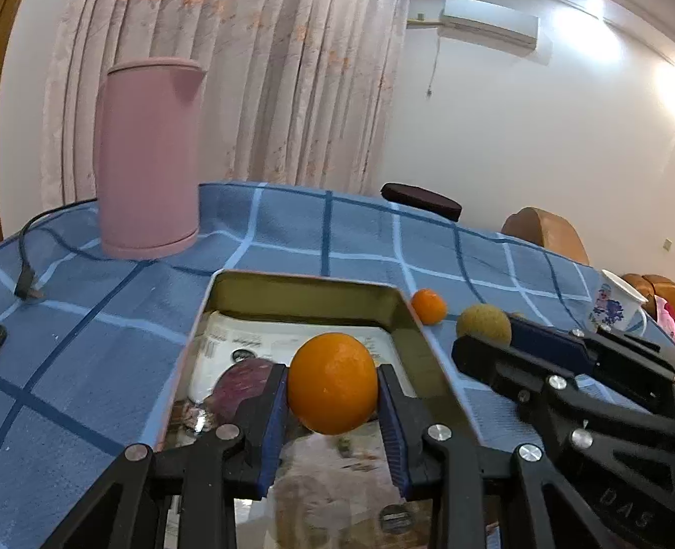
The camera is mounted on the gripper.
What's the range from the camera to the point at (241,86) (m)? Answer: About 1.042 m
How much distance separates the camera from the point at (592,325) (m)? Answer: About 0.372 m
Let me know the depth of the point at (425,437). Use m. Answer: About 0.073 m
Give me the depth of the point at (539,192). Use m. Answer: About 2.119 m
Report the depth value at the point at (456,208). Use m. Answer: About 2.069 m
